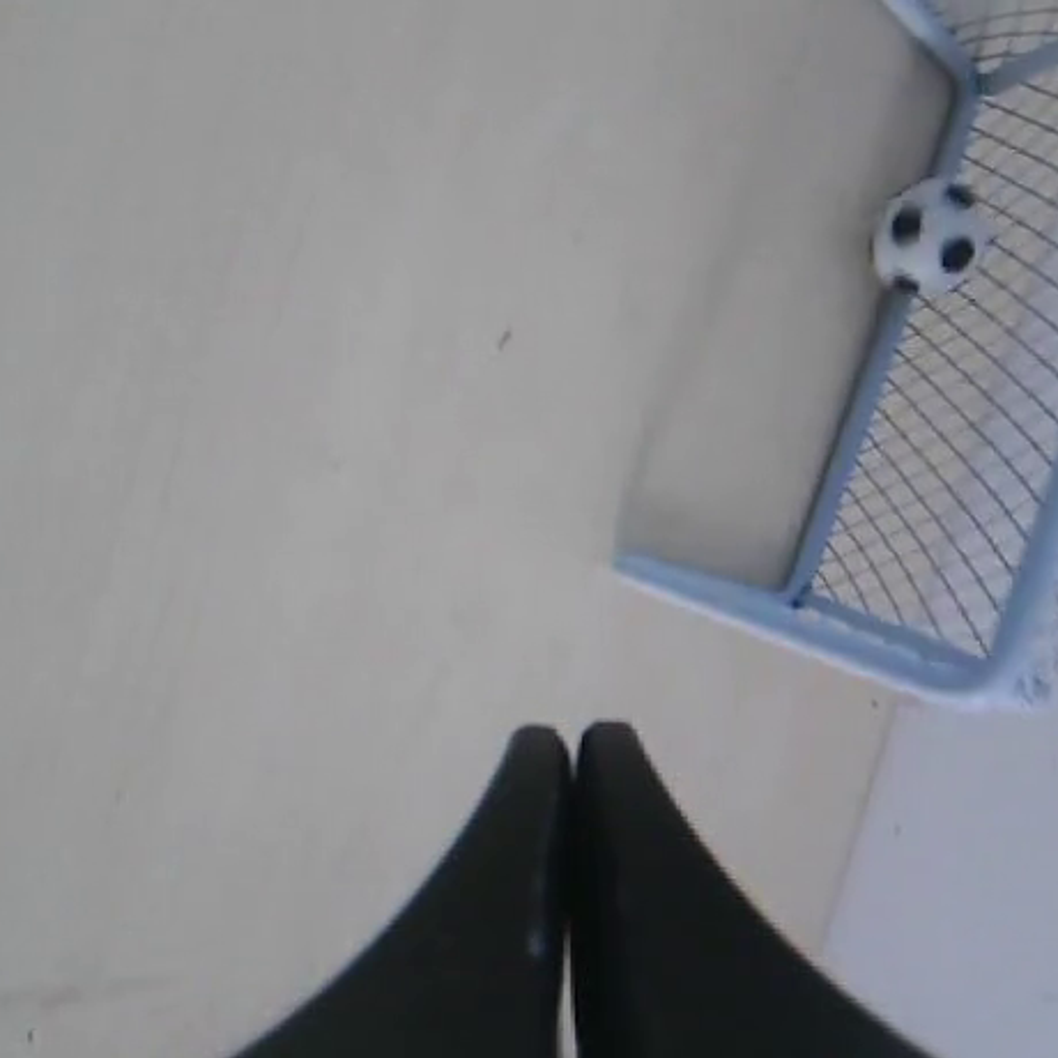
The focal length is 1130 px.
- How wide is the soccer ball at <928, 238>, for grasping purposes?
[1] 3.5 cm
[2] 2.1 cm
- [1] 3.5 cm
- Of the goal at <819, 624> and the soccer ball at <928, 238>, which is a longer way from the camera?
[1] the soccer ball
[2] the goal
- [1] the soccer ball
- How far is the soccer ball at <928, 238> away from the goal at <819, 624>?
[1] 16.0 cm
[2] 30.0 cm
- [1] 16.0 cm
